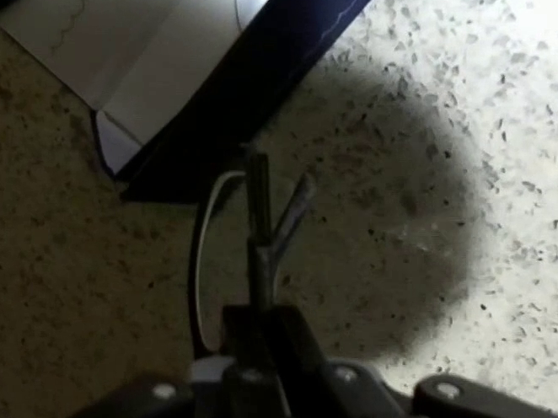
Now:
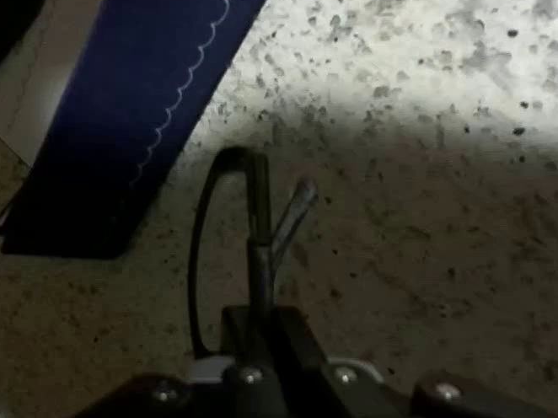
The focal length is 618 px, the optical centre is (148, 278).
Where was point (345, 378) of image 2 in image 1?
on the gripper
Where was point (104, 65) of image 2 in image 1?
[296, 5]
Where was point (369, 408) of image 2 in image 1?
on the gripper
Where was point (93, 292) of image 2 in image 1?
[154, 237]
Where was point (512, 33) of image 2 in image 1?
out of view
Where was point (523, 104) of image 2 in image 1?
out of view
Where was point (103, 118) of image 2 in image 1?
[266, 60]
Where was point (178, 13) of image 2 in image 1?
out of view
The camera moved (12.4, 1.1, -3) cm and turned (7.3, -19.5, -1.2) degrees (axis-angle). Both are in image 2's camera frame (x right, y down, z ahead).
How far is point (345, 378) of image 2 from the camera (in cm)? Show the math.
Same point in image 1: it moves with the camera, so can't triangulate
Estimated depth: about 12.6 cm
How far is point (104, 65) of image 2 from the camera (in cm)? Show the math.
Same point in image 1: (296, 5)
Lens distortion: small
Without the rotation = (296, 5) rotated by (-7.3, 19.5, 1.2) degrees = (540, 67)
Parallax in x = 540 - 104 = 436 px
Pixels from centre = 540 - 148 = 392 px
Depth = (focal length * move right - pixels from centre * move ahead) / parallax = (618 * 12.4 - 392 * (-3)) / 436 = (7663.2 - (-1176)) / 436 = 8839.2 / 436 = 20.3 cm
